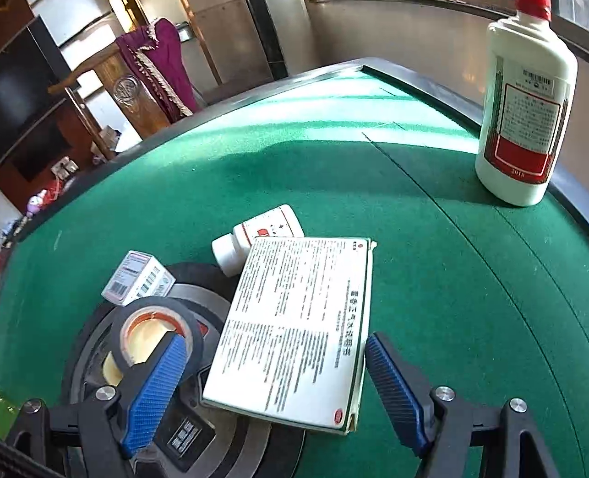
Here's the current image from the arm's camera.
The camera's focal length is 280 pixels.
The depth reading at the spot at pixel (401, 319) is 163 mm.
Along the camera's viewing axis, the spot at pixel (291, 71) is 1480 mm out.
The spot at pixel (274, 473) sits 117 mm from the camera.
